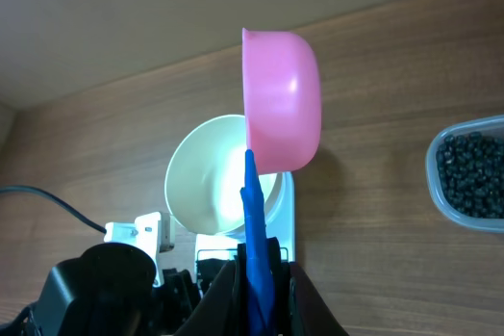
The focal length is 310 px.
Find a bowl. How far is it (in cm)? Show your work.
Pixel: (204, 177)
Opposite edges: (203, 233), (206, 121)
Span in pixels = sqrt((206 - 203)^2 + (233 - 121)^2) = 112 px
Real span: about 15.6 cm
Distance from the camera = focal length * real span / span in pixels = 310 * 15.6 / 112 = 43.2 cm
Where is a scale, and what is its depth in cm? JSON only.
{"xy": [214, 247], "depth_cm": 45.4}
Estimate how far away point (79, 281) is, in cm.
20.9
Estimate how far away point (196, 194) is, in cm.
46.0
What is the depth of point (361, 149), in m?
0.450
